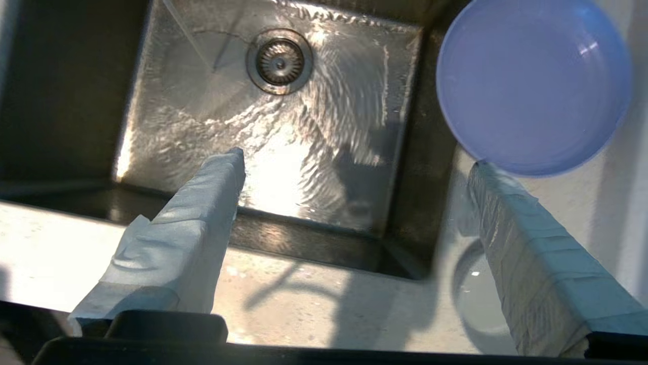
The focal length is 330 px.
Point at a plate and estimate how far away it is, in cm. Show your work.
Position in the image: (531, 81)
Edge pixels: (436, 88), (632, 88)
Size in pixels = 632 - 436 = 196 px
Physical size ~ 20.0 cm
Distance from the camera = focal length * physical size / size in pixels = 330 * 20.0 / 196 = 33.7 cm
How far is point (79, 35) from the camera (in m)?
0.45
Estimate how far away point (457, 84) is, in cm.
34.0
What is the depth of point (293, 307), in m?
0.35
